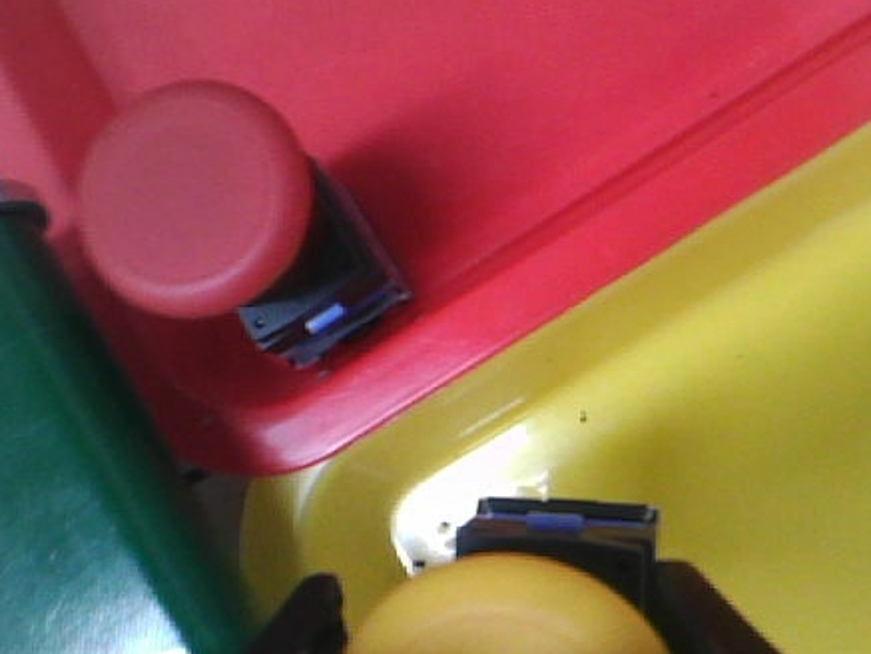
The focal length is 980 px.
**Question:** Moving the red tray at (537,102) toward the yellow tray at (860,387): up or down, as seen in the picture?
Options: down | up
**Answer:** down

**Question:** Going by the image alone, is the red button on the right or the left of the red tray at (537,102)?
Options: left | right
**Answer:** left

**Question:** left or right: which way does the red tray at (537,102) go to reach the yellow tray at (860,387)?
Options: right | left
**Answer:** right

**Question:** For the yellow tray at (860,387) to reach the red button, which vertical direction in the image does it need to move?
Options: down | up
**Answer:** up

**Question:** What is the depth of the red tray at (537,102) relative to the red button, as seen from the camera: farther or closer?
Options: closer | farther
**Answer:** farther

